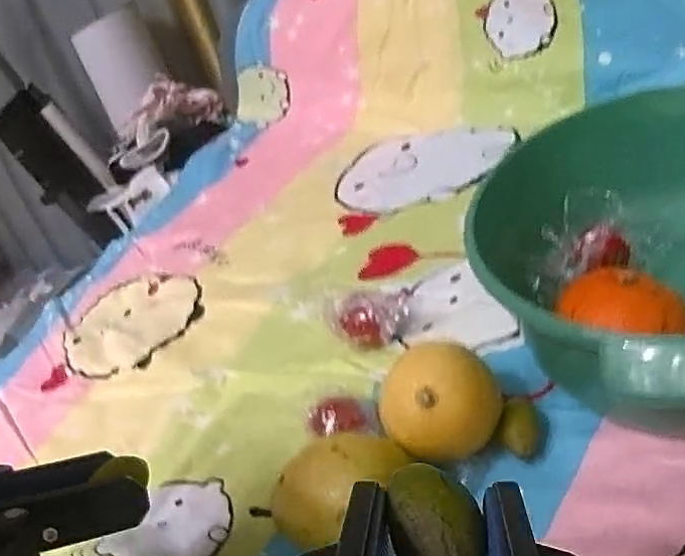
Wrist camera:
> The point at 98,366 — depth?
The point at 98,366 sits about 46.9cm away.
> Which object has the greater depth, the point at 482,324 or the point at 424,27?
I'd go with the point at 424,27.
> What's the straight distance from the point at 570,390 over to the point at 424,27?
Close to 46.4cm.
> How long would a straight line from the point at 408,449 to the point at 98,366 be?
31.8cm or so.
